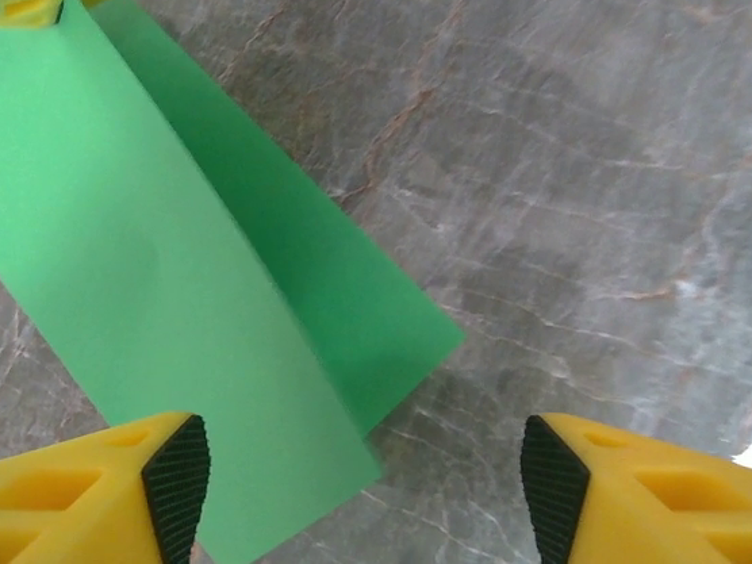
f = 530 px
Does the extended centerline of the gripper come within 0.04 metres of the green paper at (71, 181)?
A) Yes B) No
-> B
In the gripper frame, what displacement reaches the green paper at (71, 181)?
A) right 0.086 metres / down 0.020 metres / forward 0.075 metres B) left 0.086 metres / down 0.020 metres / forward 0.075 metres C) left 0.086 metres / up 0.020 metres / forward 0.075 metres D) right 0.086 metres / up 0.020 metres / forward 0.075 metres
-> C
